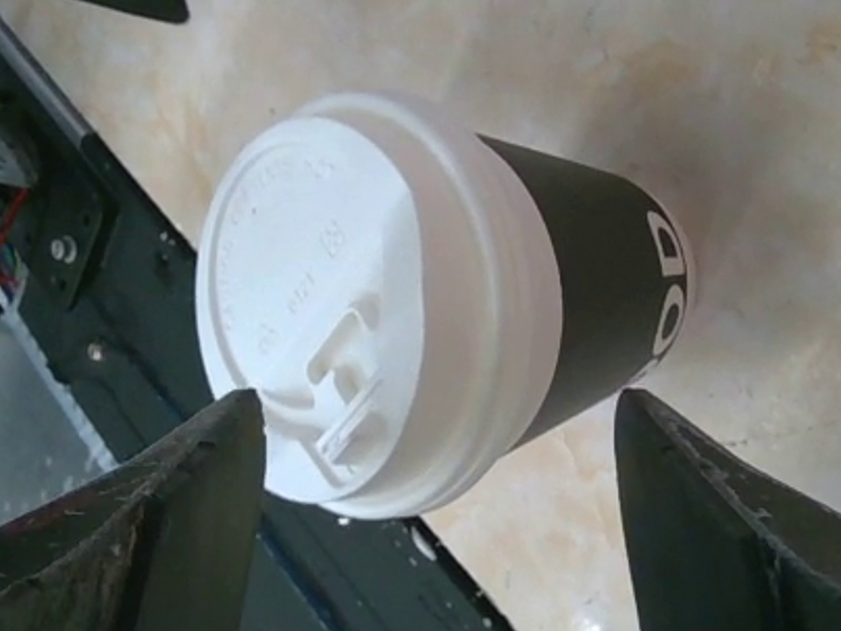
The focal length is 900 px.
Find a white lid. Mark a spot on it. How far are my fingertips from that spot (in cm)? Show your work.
Where the fingertips would meet: at (440, 407), depth ≈ 14.9 cm
White lid: at (375, 275), depth ≈ 16.8 cm
Forward = object depth - fingertip depth = 16.8 - 14.9 = 1.9 cm
Right of the fingertips ≈ -1.3 cm
Down from the fingertips ≈ -2.2 cm
Straight-line distance = √(forward² + right² + down²) = √(1.9² + (-1.3)² + (-2.2)²) = 3.2 cm
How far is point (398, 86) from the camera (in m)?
0.326
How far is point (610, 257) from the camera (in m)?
0.205
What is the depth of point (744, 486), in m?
0.101
